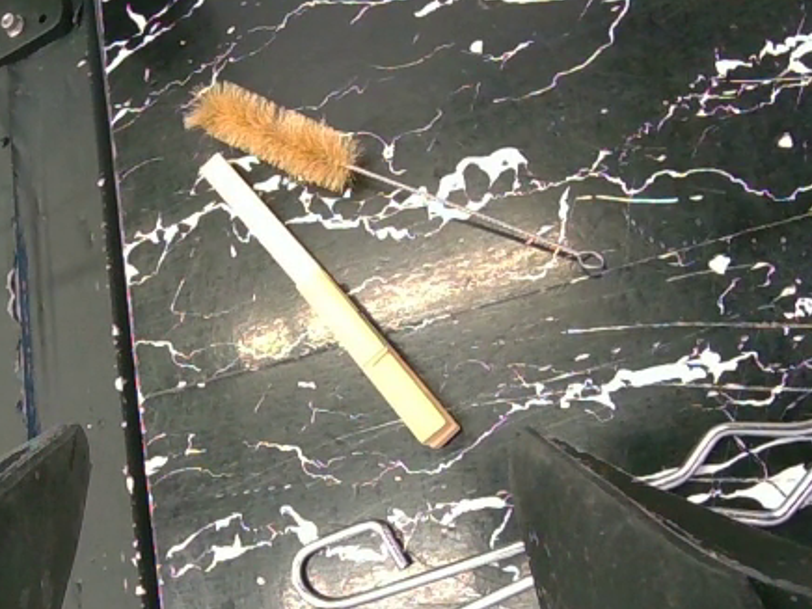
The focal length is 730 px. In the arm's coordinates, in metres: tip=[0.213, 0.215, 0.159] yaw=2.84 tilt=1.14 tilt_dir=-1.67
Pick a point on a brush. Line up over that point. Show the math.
Brush: pixel (321, 155)
Spot straight below the gripper: (461, 479)
Error right in the picture ≈ -0.048 m
Error up in the picture ≈ 0.139 m
Picture right, in the arm's axes = (cos(yaw), sin(yaw)) = (cos(2.84), sin(2.84)) = (-0.955, 0.297)
Picture up, in the arm's axes = (-sin(yaw), cos(yaw)) = (-0.297, -0.955)
Move = error right × picture right + error up × picture up = -0.048 × (-0.955, 0.297) + 0.139 × (-0.297, -0.955) = (0.005, -0.147) m
Target = tip + move = (0.213, 0.215) + (0.005, -0.147) = (0.218, 0.068) m
Length of the move = √(0.005² + (-0.147)²) = 0.147 m
Lined up before moving (within 0.02 m)? 0.147 ≥ 0.02, so no
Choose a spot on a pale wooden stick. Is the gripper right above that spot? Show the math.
Pale wooden stick: pixel (365, 345)
Spot straight below the gripper: (461, 479)
Error right in the picture ≈ -0.032 m
Error up in the picture ≈ 0.053 m
Picture right, in the arm's axes = (cos(yaw), sin(yaw)) = (cos(2.84), sin(2.84)) = (-0.955, 0.297)
Picture up, in the arm's axes = (-sin(yaw), cos(yaw)) = (-0.297, -0.955)
Move = error right × picture right + error up × picture up = -0.032 × (-0.955, 0.297) + 0.053 × (-0.297, -0.955) = (0.015, -0.060) m
Target = tip + move = (0.213, 0.215) + (0.015, -0.060) = (0.228, 0.155) m
Length of the move = √(0.015² + (-0.060)²) = 0.062 m
Lined up (within 0.02 m)? 0.062 ≥ 0.02, so no
